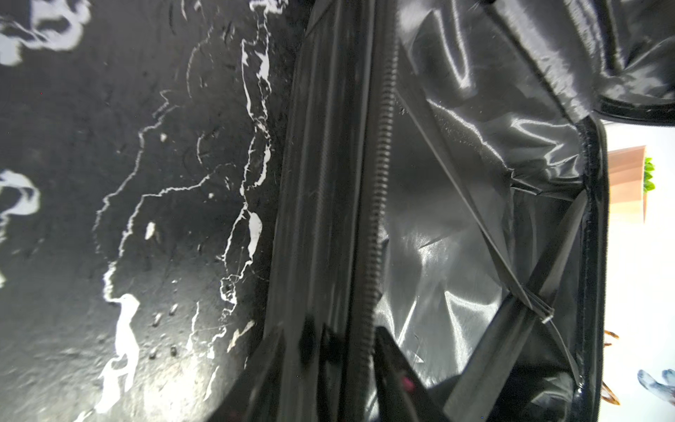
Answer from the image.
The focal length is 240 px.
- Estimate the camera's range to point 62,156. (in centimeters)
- 10.3cm
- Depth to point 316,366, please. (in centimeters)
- 8.7cm
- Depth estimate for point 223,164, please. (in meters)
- 0.139m
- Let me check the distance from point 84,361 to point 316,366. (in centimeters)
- 11.1cm
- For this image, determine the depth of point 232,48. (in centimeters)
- 13.9cm
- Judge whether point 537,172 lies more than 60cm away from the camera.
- no
